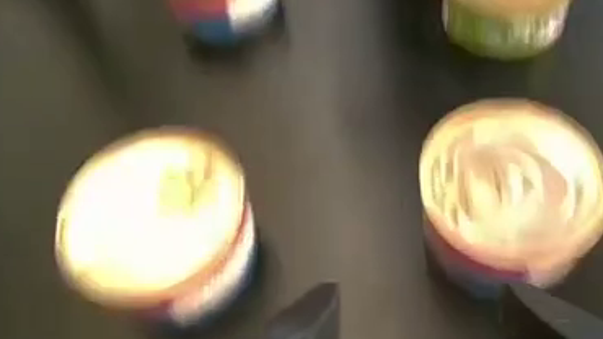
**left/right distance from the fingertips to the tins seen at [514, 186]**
Right by 2.0 in.

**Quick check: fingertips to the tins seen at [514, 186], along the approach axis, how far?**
Roughly 5.3 in.

